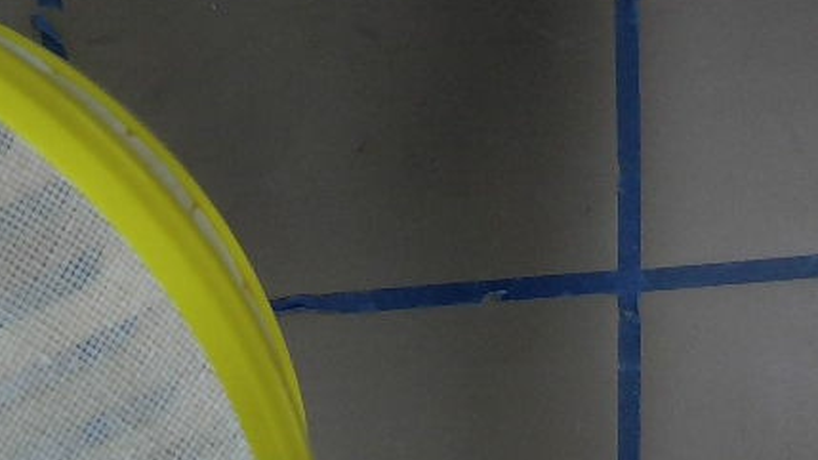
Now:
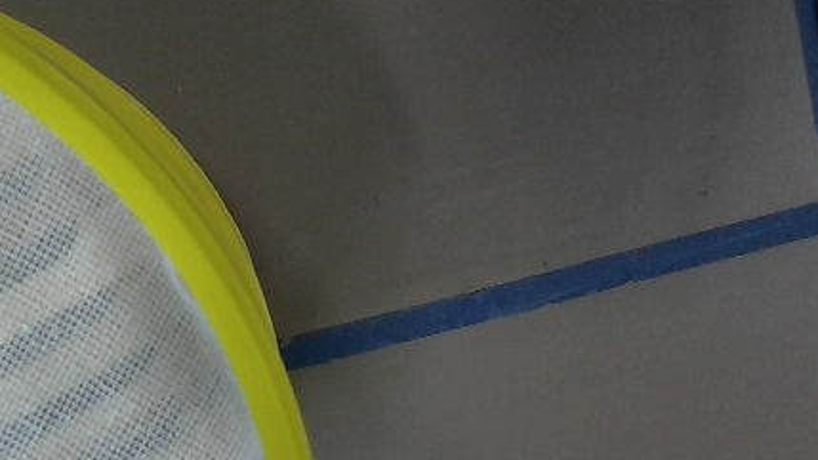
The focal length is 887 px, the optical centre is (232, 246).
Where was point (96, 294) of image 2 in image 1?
moved
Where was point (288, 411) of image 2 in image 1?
moved
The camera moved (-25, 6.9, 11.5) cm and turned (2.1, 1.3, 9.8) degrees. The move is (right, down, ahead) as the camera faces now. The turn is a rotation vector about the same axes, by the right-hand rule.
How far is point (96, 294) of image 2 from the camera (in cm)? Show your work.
Match in image 1: it moved, so can't triangulate
Depth by eye ≈ 15.8 cm
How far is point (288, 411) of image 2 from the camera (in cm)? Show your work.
Match in image 1: it moved, so can't triangulate
Depth by eye ≈ 12.6 cm
